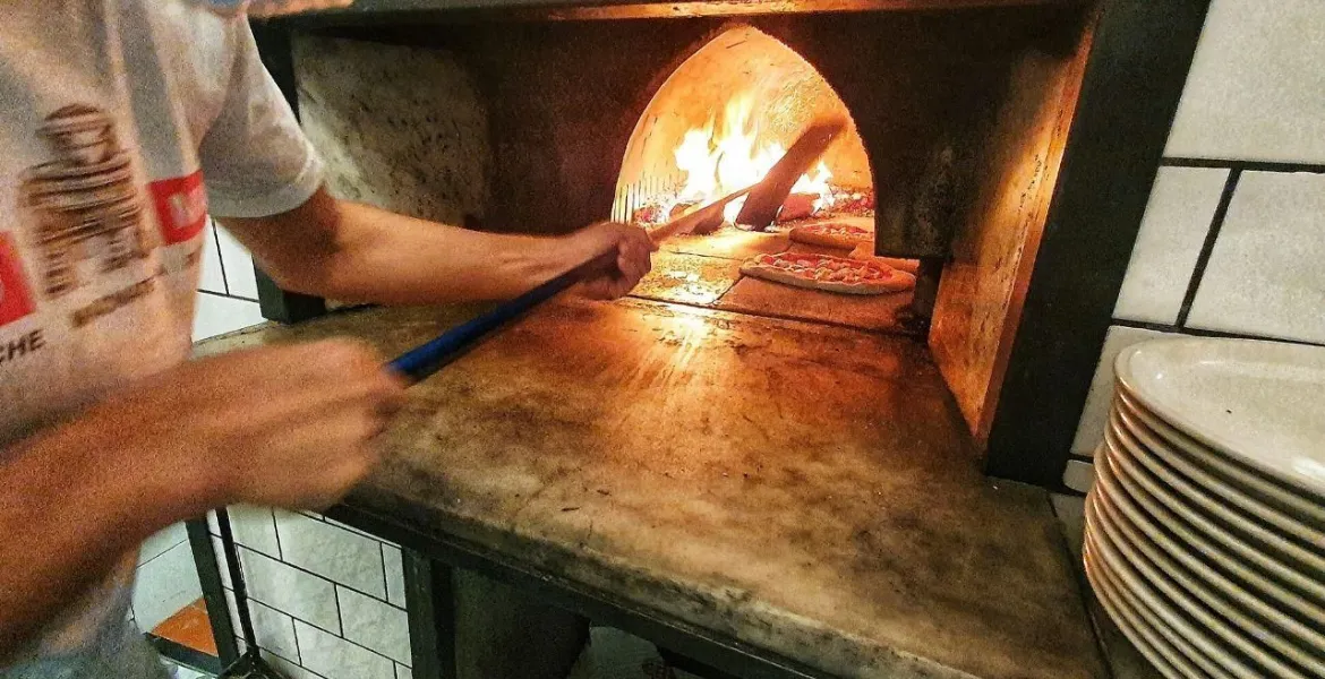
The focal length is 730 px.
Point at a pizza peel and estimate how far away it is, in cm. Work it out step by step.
Pixel: (606, 260)
Endpoints: (399, 372), (844, 126)
Size in pixels = √((844 - 399)² + (372 - 126)²) = 508 px
Real size ≈ 68.8 cm
Depth = focal length · real size / size in pixels = 730 · 68.8 / 508 = 98.9 cm
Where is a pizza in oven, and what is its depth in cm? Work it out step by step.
Pixel: (828, 273)
Endpoints: (741, 265), (914, 282)
Size in pixels = √((914 - 741)² + (282 - 265)²) = 174 px
Real size ≈ 31.3 cm
Depth = focal length · real size / size in pixels = 730 · 31.3 / 174 = 131.3 cm
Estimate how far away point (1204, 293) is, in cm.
61.0
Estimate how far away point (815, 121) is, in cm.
189.0
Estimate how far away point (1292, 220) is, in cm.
57.7
